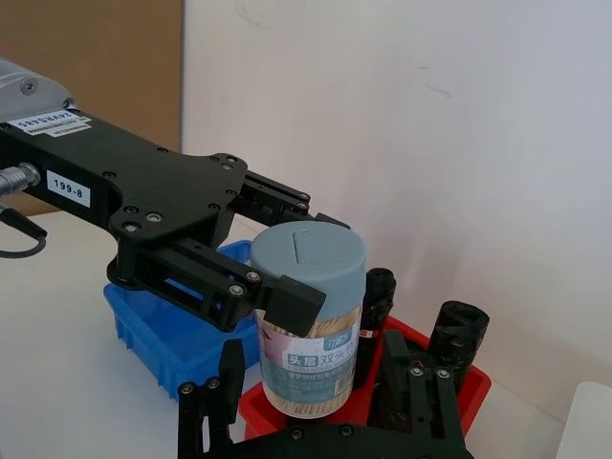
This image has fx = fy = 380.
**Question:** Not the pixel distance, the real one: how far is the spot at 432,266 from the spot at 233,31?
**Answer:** About 21.6 inches

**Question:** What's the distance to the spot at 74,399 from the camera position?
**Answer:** About 15.9 inches

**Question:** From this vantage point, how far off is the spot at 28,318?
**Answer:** About 19.2 inches

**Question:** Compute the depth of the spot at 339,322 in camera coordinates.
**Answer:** About 5.9 inches

